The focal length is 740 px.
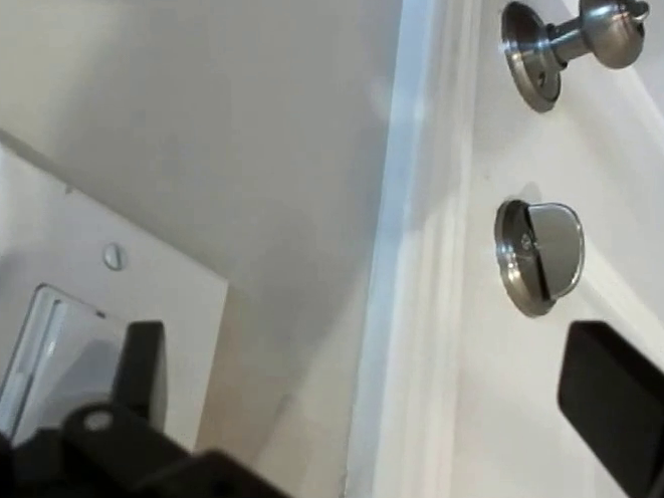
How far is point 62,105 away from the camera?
0.603 feet

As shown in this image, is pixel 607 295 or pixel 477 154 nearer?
pixel 477 154

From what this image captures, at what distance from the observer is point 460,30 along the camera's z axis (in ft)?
1.180

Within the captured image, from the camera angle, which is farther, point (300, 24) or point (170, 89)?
point (300, 24)

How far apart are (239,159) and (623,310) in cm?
36.3

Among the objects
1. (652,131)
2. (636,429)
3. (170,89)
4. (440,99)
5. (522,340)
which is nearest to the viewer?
(636,429)

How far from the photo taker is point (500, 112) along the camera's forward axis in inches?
16.44

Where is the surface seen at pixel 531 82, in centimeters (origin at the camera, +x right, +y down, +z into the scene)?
(11.3, -9.5, 44.9)

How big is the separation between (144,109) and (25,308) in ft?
0.243

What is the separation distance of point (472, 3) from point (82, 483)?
1.097 feet

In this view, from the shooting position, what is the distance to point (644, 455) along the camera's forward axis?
13.7cm

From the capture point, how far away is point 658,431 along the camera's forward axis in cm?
13.4

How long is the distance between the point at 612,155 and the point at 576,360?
0.437 m

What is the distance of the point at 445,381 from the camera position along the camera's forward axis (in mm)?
286

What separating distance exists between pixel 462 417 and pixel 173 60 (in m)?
0.188

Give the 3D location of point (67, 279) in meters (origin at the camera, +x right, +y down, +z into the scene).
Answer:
(-0.062, 0.007, 0.167)

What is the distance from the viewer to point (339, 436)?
24.0 centimetres

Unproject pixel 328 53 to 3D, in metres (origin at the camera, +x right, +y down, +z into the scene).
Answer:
(-0.002, -0.075, 0.289)

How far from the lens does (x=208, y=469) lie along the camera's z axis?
9.3 cm

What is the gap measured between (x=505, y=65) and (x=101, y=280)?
0.326 meters

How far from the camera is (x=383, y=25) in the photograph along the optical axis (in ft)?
1.071

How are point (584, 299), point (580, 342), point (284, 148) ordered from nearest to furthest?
point (580, 342) → point (284, 148) → point (584, 299)

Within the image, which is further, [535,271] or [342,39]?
[535,271]
